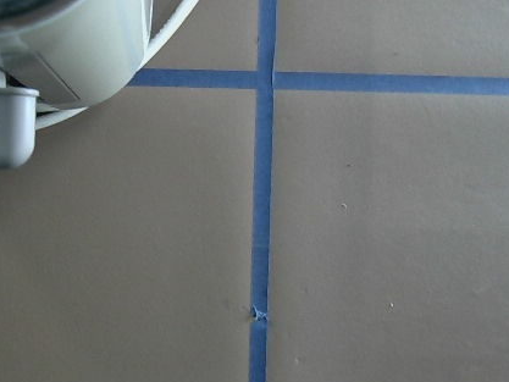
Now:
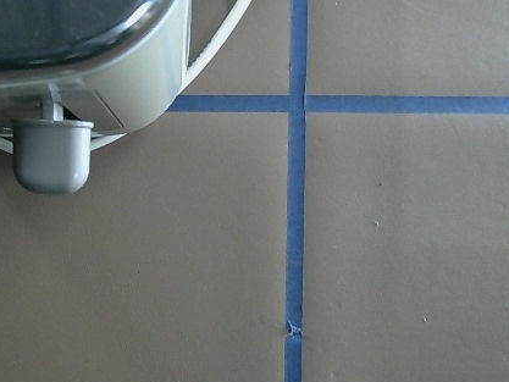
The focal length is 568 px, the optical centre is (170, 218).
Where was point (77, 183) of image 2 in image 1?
[21, 156]
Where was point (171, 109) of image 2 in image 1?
[133, 83]
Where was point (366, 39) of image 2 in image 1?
[337, 14]
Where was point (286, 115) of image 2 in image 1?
[253, 92]
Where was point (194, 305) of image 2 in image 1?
[156, 289]
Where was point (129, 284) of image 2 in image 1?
[89, 268]
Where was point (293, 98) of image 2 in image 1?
[261, 74]
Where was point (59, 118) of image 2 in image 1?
[0, 85]
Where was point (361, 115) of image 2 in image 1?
[331, 93]
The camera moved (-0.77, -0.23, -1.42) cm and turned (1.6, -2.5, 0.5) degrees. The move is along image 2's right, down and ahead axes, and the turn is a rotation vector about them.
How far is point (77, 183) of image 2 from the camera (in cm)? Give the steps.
Match in image 1: (21, 156)
Lens distortion: small
Without the rotation = (21, 156) rotated by (-1.6, 2.5, -0.5) degrees = (47, 174)
Shift in x = 47 - 77 = -30 px
Pixels from centre = 47 - 170 = -123 px
Depth = (focal length * move right - pixels from centre * move ahead) / shift = (568 * (-0.77) - (-123) * (-1.42)) / (-30) = (-437.36 - 174.66) / (-30) = -612.02 / (-30) = 20.4 cm
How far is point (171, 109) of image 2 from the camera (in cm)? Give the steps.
Match in image 1: (133, 83)
Lens distortion: small
Without the rotation = (133, 83) rotated by (-1.6, 2.5, -0.5) degrees = (157, 100)
Shift in x = 157 - 171 = -14 px
Pixels from centre = 157 - 170 = -13 px
Depth = (focal length * move right - pixels from centre * move ahead) / shift = (568 * (-0.77) - (-13) * (-1.42)) / (-14) = (-437.36 - 18.46) / (-14) = -455.82 / (-14) = 32.6 cm
